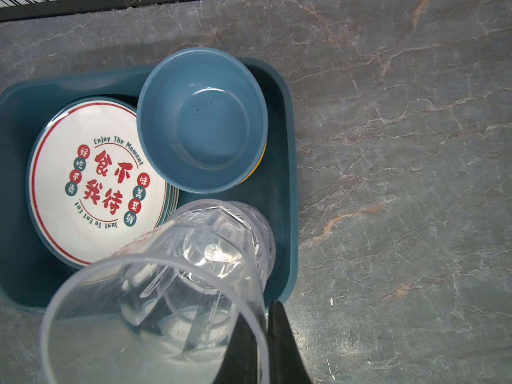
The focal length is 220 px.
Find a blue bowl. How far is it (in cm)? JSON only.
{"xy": [205, 122], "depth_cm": 22.6}
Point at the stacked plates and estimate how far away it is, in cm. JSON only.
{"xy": [93, 173], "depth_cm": 28.4}
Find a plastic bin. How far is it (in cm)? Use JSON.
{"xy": [6, 149], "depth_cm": 26.1}
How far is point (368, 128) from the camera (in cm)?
27.2
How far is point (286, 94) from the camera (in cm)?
21.1
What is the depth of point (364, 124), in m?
0.27
